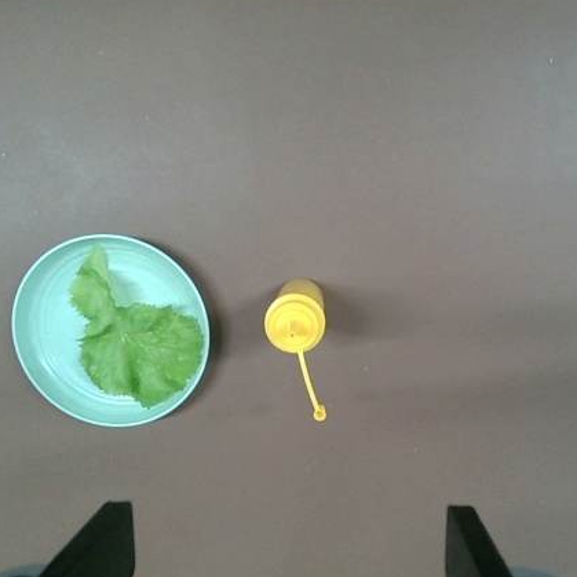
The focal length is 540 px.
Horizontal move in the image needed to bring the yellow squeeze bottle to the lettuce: left.
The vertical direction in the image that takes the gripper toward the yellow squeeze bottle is up.
